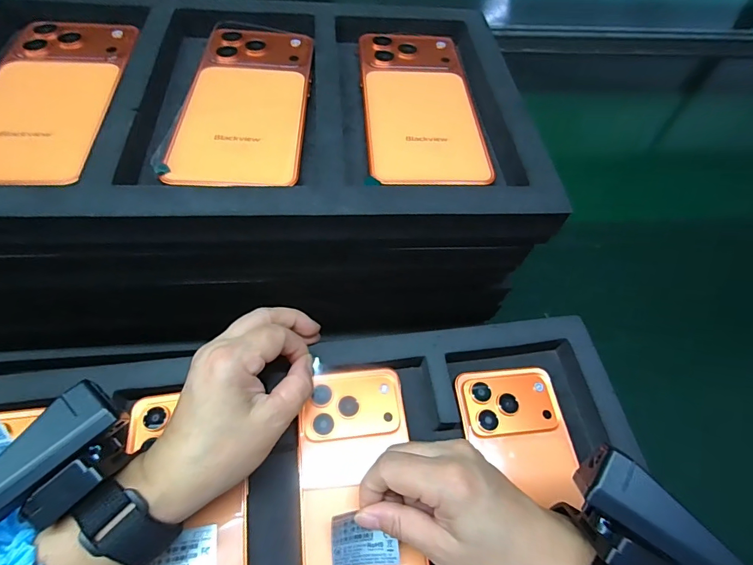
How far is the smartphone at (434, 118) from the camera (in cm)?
27.1
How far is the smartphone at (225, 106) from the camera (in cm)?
25.9
